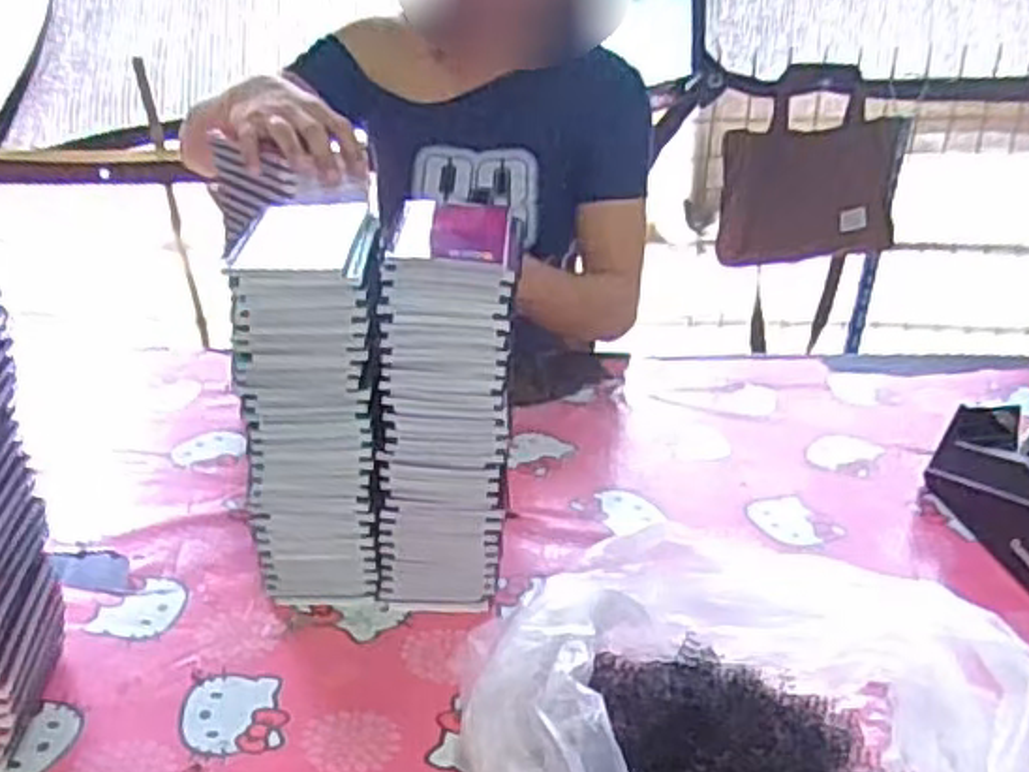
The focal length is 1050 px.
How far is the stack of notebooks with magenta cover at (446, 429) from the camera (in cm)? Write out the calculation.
Edge pixels: (451, 205), (433, 609)
Actual size ≈ 31.8 cm
Apparent size = √((451 − 433)² + (609 − 205)²) = 404 px
Distance from the camera = focal length × actual size ÷ apparent size = 1050 × 31.8 ÷ 404 = 82.6 cm
